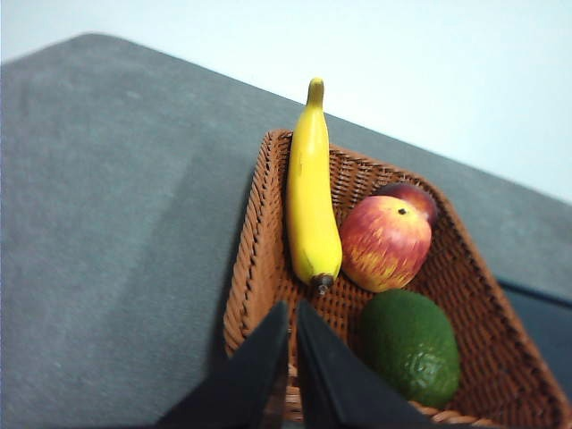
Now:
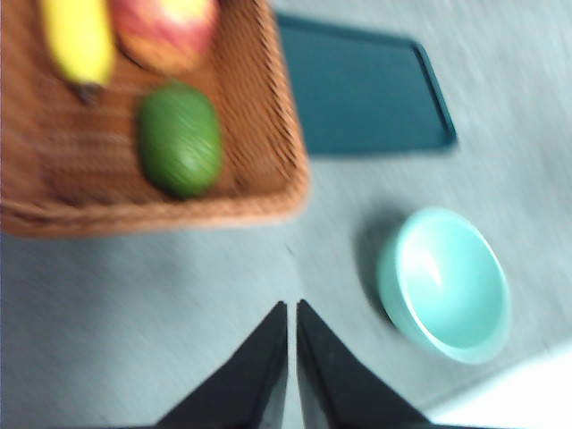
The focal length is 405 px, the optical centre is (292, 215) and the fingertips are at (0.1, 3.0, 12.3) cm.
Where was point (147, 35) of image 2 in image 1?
[376, 248]
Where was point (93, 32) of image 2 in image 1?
[334, 240]
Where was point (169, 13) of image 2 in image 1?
[398, 231]
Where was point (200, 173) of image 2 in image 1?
[442, 384]
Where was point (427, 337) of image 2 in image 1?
out of view
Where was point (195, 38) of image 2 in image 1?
[416, 256]
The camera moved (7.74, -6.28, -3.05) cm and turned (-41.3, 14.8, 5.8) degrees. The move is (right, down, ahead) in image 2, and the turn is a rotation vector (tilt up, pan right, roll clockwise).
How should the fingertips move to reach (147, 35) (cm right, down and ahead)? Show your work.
Match in image 1: (376, 248)
Lens distortion: small
Corrected for the turn = (376, 248) rotated by (41.3, -14.8, -5.8) degrees = (258, -90)
Parallax in y = -90 - 35 = -125 px
Pixels from centre = -90 - 215 = -305 px
Depth = (focal length * move down - pixels from centre * move ahead) / parallax = (405 * (-6.28) - (-305) * (-3.05)) / (-125) = (-2543.4 - 930.25) / (-125) = -3473.65 / (-125) = 27.8 cm
Right of the camera = (x - centre x) * depth / focal length = (147 - 292) * 27.8 / 405 = -10.0 cm
Down from the camera = (y - centre y) * depth / focal length = (35 - 215) * 27.8 / 405 = -12.4 cm
Offset = (right, down, depth) - fingertips = (-10.0, -12.4, 27.8) - (0.1, 3.0, 12.3) = (-10.1, -15.4, 15.5) cm
Between the fingers? no
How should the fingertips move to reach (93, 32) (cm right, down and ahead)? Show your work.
Match in image 1: (334, 240)
Lens distortion: small
Corrected for the turn = (334, 240) rotated by (41.3, -14.8, -5.8) degrees = (205, -101)
Parallax in y = -101 - 32 = -133 px
Pixels from centre = -101 - 215 = -316 px
Depth = (focal length * move down - pixels from centre * move ahead) / parallax = (405 * (-6.28) - (-316) * (-3.05)) / (-133) = (-2543.4 - 963.8) / (-133) = -3507.2 / (-133) = 26.4 cm
Right of the camera = (x - centre x) * depth / focal length = (93 - 292) * 26.4 / 405 = -13.0 cm
Down from the camera = (y - centre y) * depth / focal length = (32 - 215) * 26.4 / 405 = -11.9 cm
Offset = (right, down, depth) - fingertips = (-13.0, -11.9, 26.4) - (0.1, 3.0, 12.3) = (-13.1, -14.9, 14.1) cm
Between the fingers? no
